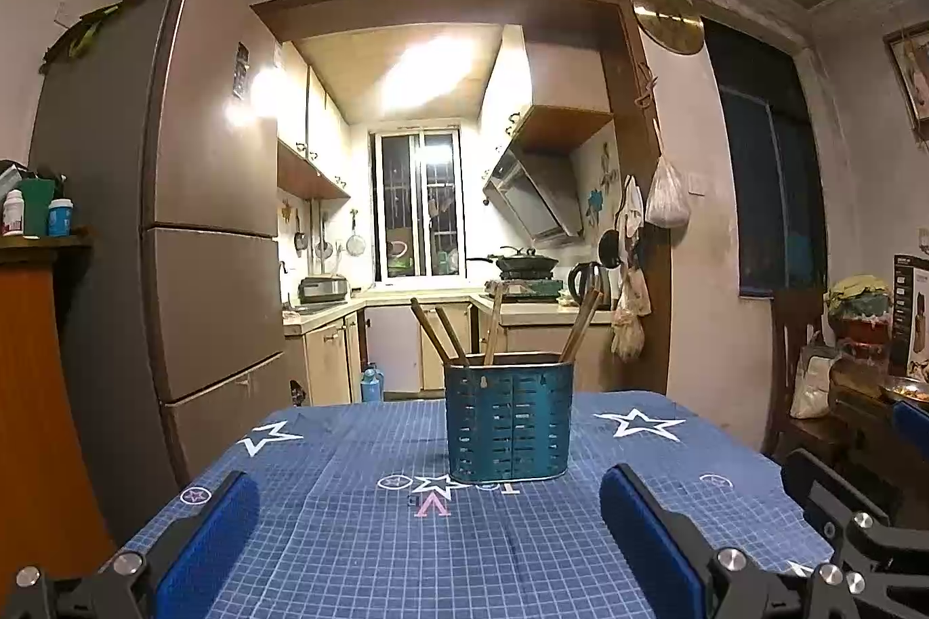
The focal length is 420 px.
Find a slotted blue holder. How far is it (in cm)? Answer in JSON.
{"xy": [509, 411], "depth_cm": 45.6}
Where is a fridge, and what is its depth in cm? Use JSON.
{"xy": [170, 313], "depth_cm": 70.4}
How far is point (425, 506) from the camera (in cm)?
42.7
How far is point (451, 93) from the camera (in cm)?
265.3
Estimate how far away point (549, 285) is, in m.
2.124
